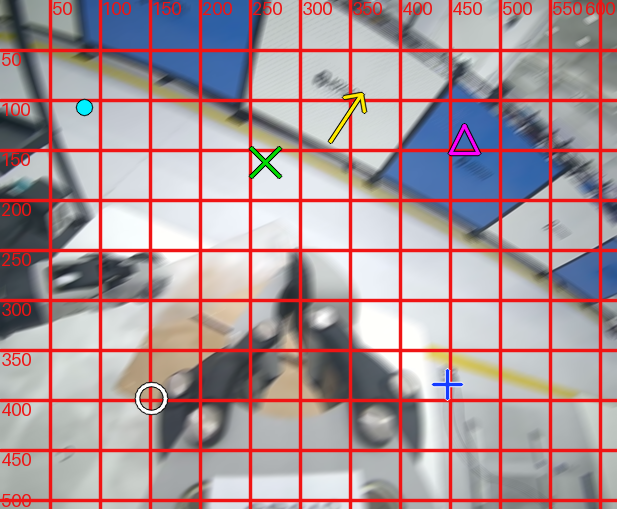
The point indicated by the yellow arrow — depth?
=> 1.84 metres
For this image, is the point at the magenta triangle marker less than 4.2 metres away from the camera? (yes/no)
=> yes
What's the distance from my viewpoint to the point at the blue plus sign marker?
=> 1.43 metres
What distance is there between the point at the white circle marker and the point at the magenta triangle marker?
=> 2.72 metres
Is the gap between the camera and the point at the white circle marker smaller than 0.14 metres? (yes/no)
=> no
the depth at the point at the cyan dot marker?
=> 1.50 metres
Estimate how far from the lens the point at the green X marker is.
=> 1.92 metres
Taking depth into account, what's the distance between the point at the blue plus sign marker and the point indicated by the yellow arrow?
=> 2.25 metres
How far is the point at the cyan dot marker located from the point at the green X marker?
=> 1.32 metres
